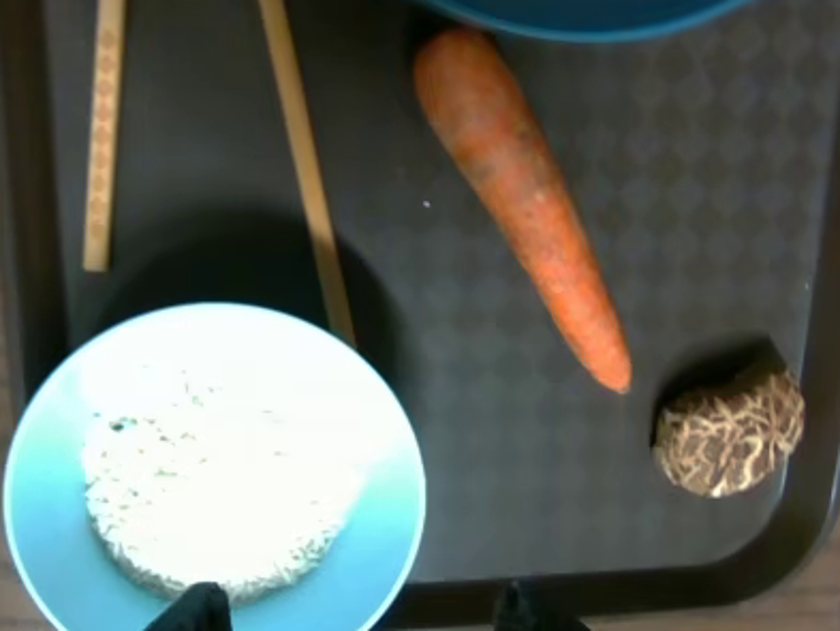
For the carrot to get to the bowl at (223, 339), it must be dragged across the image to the left.
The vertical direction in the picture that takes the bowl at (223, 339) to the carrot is up.
